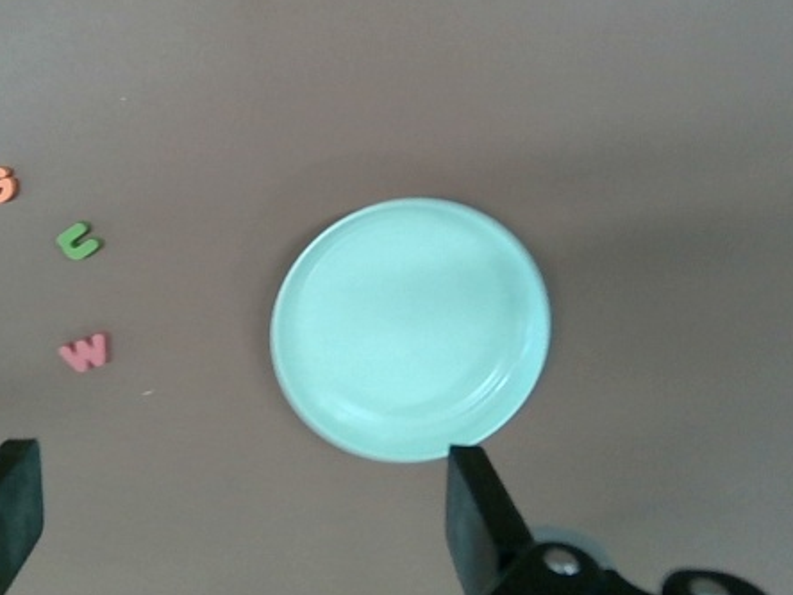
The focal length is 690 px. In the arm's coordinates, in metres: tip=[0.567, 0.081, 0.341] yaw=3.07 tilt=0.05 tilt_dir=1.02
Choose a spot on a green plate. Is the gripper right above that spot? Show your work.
Green plate: pixel (411, 329)
Where the gripper would land: (287, 213)
Offset right in the picture ≈ 0.092 m
Offset up in the picture ≈ -0.088 m
Picture right, in the arm's axes = (cos(yaw), sin(yaw)) = (cos(3.07), sin(3.07)) = (-0.997, 0.072)
Picture up, in the arm's axes = (-sin(yaw), cos(yaw)) = (-0.072, -0.997)
Move = offset right × picture right + offset up × picture up = 0.092 × (-0.997, 0.072) + (-0.088) × (-0.072, -0.997) = (-0.085, 0.094) m
New position = tip + move = (0.567, 0.081) + (-0.085, 0.094) = (0.482, 0.175) m
Length of the move = √((-0.085)² + 0.094²) = 0.127 m
Lined up (within 0.02 m)? 0.127 ≥ 0.02, so no
